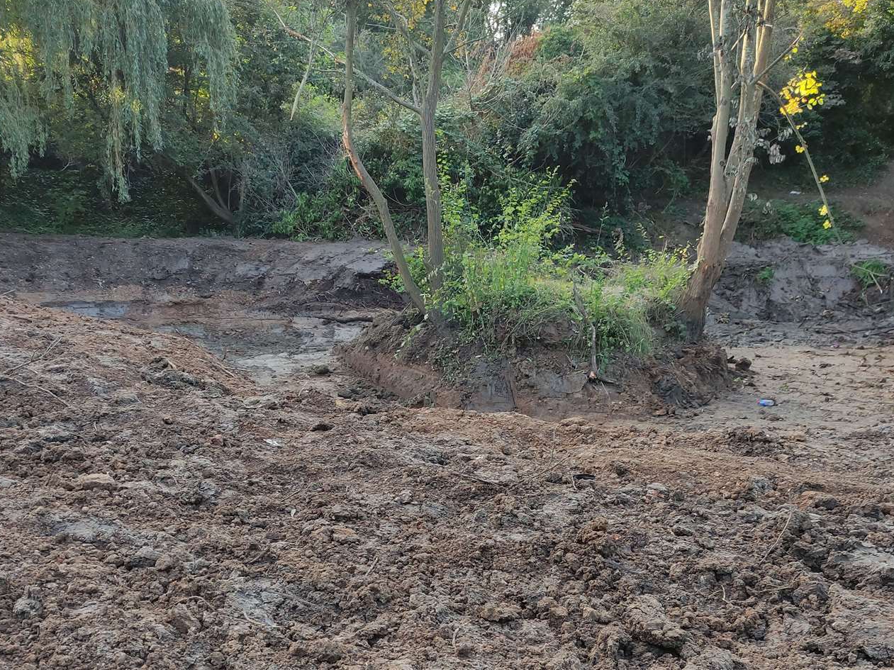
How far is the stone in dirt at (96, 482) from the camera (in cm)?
326.8
